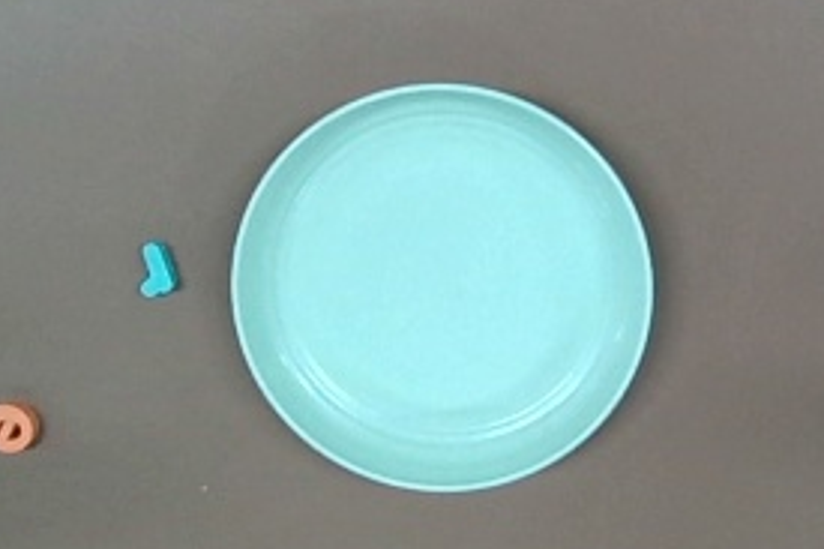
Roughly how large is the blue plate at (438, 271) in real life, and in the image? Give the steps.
Real size ≈ 19.9 cm
Edges: (232, 288), (651, 288)
Apparent size = 651 - 232 = 419 px
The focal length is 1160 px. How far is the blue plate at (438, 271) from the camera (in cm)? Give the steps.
Depth = focal length · real size / apparent size = 1160 · 19.9 / 419 = 55.1 cm
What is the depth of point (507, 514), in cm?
59.6
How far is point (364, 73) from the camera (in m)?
0.556
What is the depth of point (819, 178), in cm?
56.6
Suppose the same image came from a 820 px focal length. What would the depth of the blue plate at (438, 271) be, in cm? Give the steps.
Depth = focal length · real size / apparent size = 820 · 19.9 / 419 = 38.9 cm
